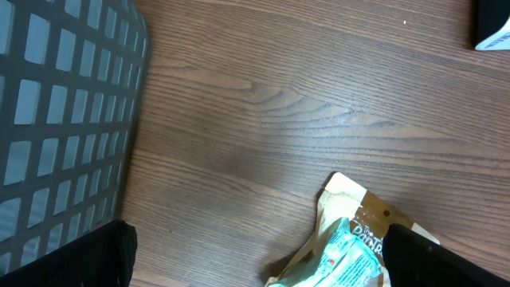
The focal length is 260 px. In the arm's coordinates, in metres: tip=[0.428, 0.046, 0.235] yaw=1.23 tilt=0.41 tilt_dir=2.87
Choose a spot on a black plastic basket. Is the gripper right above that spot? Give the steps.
Black plastic basket: at (64, 95)
Spot straight below the gripper: (260, 161)
Error right in the picture ≈ -0.136 m
Error up in the picture ≈ 0.062 m
Picture right, in the arm's axes = (cos(yaw), sin(yaw)) = (cos(1.23), sin(1.23)) = (0.334, 0.942)
Picture up, in the arm's axes = (-sin(yaw), cos(yaw)) = (-0.942, 0.334)
Move = error right · picture right + error up · picture up = -0.136 · (0.334, 0.942) + 0.062 · (-0.942, 0.334) = (-0.104, -0.107) m
Target = tip + move = (0.428, 0.046) + (-0.104, -0.107) = (0.324, -0.061) m
Length of the move = √((-0.104)² + (-0.107)²) = 0.149 m
Lined up (within 0.02 m)? 0.149 ≥ 0.02, so no
